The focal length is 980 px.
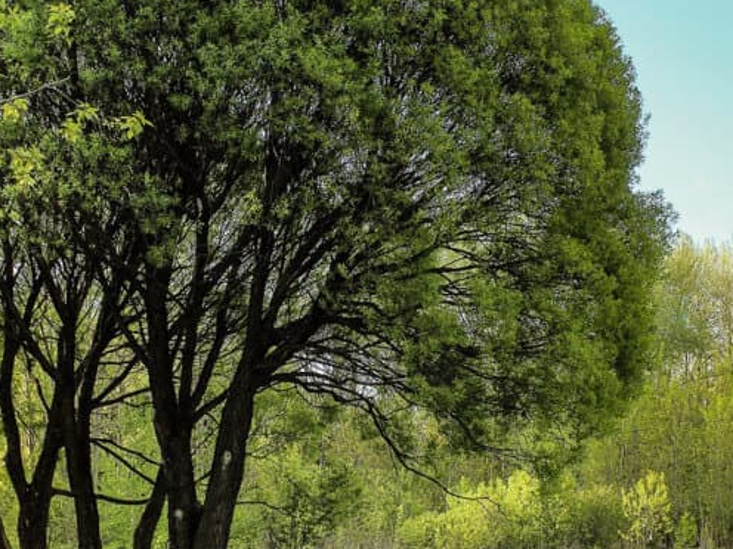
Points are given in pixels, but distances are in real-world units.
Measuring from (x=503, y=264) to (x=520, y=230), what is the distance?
55 centimetres

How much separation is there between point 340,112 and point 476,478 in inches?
1370

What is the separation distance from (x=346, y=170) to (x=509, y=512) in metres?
26.5

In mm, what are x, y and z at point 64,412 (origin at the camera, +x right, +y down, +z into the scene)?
(-4697, 2148, 15255)

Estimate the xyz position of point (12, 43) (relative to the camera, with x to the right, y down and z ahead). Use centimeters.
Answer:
(-409, -267, 1135)

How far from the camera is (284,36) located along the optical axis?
36.6 feet

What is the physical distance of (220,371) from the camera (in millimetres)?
19901

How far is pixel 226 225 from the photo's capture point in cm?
1526

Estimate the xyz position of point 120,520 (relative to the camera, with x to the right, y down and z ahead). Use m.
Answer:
(-5.85, 5.86, 23.33)

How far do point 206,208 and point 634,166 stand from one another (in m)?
7.01

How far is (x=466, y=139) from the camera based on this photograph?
1210 cm

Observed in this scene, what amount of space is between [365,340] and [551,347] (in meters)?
5.09

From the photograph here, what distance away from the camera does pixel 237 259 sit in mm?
14328

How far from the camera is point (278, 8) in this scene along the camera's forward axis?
38.7 ft

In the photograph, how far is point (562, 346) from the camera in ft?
43.0

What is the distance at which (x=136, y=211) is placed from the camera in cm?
1190

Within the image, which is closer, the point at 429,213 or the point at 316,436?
the point at 429,213

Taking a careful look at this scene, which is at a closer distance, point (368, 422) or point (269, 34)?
point (269, 34)

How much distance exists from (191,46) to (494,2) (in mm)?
3855

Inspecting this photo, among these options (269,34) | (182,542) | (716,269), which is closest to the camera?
(269,34)

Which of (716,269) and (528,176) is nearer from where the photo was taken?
(528,176)

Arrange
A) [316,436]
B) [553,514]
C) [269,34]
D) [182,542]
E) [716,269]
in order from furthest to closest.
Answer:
1. [716,269]
2. [553,514]
3. [316,436]
4. [182,542]
5. [269,34]

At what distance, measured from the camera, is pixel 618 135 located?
1433cm
